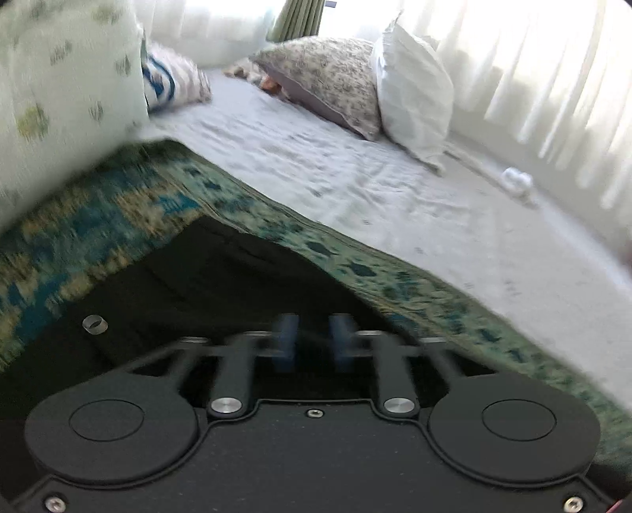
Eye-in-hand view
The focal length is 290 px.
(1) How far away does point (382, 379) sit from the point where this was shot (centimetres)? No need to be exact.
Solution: Estimated at 7 centimeters.
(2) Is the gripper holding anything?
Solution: No, nothing can be seen held between its fingers, though dark cloth lies just beyond them.
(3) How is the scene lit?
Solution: Bright daylight comes through the sheer curtains at the back.
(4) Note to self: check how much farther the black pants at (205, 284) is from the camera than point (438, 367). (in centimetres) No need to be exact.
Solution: It's 16 centimeters farther away.
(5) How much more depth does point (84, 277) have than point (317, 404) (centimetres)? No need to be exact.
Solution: Depth difference is 14 centimeters.
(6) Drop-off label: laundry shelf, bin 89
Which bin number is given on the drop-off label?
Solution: The label gives bin 89.
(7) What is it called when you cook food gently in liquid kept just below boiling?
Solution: Simmering
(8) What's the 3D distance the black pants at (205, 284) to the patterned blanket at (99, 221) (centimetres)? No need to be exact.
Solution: My estimate is 16 centimeters.
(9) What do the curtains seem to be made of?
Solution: The pale ones look like thin, sheer fabric that lets light through.
